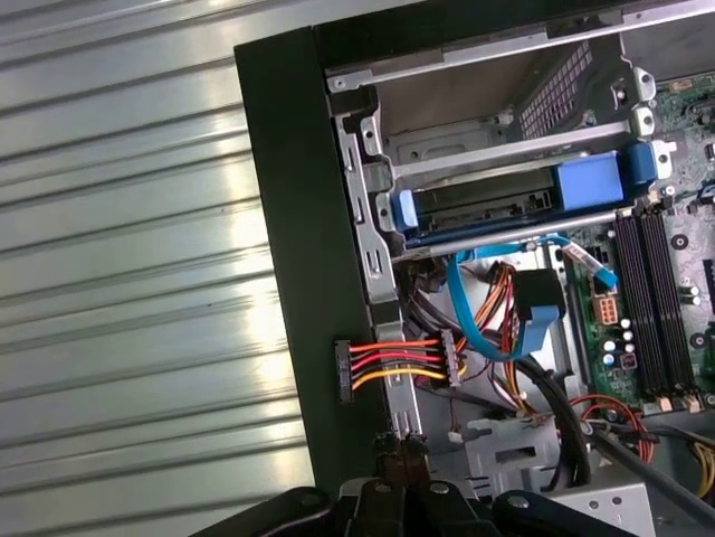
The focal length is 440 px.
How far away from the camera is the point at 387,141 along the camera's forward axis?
0.351 metres

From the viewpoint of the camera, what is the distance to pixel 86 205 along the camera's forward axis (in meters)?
0.371

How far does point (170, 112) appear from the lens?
36.8cm

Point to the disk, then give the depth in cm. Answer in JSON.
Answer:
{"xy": [480, 204], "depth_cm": 20.0}

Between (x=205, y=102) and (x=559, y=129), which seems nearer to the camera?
(x=559, y=129)

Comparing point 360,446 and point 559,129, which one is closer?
point 360,446

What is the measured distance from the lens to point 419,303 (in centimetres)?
28.3

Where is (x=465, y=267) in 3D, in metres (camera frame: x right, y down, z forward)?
(0.084, -0.005, 0.345)

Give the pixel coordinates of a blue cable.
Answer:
(459, 300)

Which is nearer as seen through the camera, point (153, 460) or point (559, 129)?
point (559, 129)

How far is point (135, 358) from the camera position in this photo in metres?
0.368

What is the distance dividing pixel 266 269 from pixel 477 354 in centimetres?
18.2

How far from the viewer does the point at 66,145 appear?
0.372m

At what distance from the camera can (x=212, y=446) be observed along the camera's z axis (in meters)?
0.365

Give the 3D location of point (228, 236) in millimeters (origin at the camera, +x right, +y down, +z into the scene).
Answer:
(-106, -31, 365)

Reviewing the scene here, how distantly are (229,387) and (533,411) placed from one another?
23.5 centimetres

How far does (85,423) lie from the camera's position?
370mm

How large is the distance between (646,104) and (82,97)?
0.410 meters

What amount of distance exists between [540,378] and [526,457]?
0.053 metres
